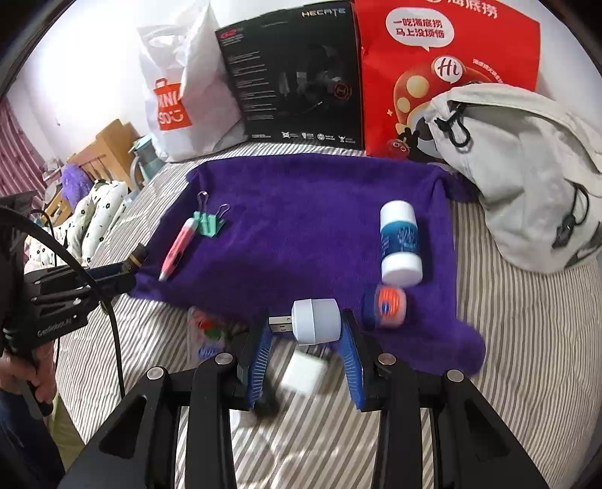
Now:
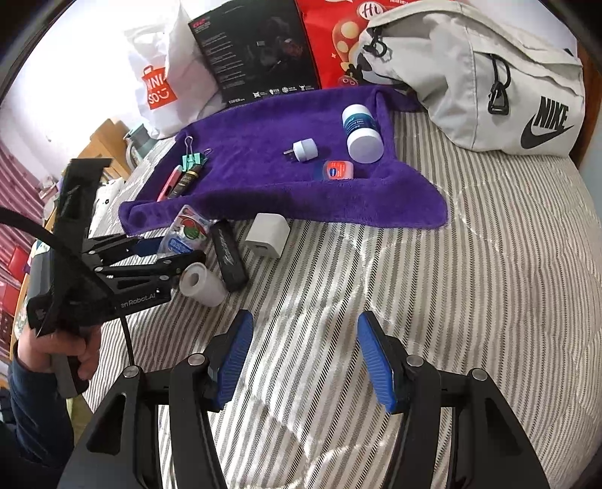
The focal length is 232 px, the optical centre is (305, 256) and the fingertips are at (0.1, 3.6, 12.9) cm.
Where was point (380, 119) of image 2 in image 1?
[433, 221]
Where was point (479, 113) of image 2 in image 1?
[541, 242]
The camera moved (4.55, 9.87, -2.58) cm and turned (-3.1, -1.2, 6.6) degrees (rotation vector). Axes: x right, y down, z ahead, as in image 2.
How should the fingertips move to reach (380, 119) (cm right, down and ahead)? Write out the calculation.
In image 1: (433, 221)
Lens distortion: too large to triangulate
Depth ≈ 21.0 cm
Right of the camera ≈ 8.1 cm
Down from the camera ≈ -14.8 cm
Offset = (right, down, depth) - fingertips = (8.1, -14.8, 21.0) - (0.1, 3.6, 12.9) = (8.0, -18.4, 8.1) cm
Between the fingers? no
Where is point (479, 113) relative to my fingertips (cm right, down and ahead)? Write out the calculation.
In image 1: (541, 242)
Lens distortion: too large to triangulate
Depth ≈ 15.1 cm
Right of the camera ≈ 17.7 cm
Down from the camera ≈ -14.6 cm
Offset = (right, down, depth) - fingertips = (17.7, -14.6, 15.1) - (0.1, 3.6, 12.9) = (17.6, -18.2, 2.2) cm
Between the fingers? no
